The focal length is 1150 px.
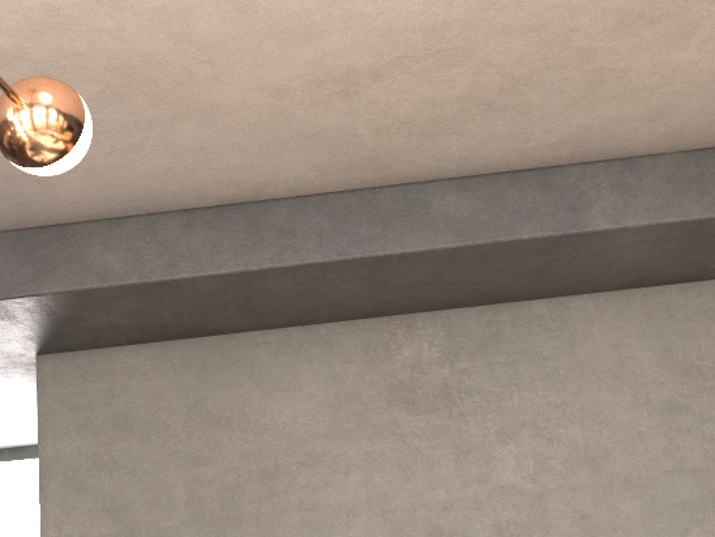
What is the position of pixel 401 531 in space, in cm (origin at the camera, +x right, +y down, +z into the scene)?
(19, 115, 496)

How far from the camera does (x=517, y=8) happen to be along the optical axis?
3.68 metres

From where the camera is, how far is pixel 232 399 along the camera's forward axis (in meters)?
5.23

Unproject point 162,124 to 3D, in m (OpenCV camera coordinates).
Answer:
(-0.68, -0.50, 4.12)

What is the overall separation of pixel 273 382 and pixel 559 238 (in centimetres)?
148

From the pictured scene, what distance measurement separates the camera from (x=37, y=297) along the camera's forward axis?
4696mm

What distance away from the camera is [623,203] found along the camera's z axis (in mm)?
4648

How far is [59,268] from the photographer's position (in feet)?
15.4

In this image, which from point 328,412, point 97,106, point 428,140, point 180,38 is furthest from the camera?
point 328,412

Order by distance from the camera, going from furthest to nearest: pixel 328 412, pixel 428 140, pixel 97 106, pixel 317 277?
pixel 328 412 > pixel 317 277 > pixel 428 140 > pixel 97 106

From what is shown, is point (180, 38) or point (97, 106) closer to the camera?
point (180, 38)

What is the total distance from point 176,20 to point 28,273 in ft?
5.24

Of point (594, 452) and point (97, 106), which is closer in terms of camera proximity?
point (97, 106)

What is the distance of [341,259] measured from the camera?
464 centimetres

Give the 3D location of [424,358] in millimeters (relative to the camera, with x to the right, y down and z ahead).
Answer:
(306, 412, 5241)

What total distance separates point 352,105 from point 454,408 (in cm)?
164

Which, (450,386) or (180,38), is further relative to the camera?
(450,386)

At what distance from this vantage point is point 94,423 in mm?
5234

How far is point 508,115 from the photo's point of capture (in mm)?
4301

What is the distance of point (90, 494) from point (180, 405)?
568 mm

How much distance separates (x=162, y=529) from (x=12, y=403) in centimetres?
147

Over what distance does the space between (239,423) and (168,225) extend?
3.31 ft

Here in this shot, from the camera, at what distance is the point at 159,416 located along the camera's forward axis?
5.22m
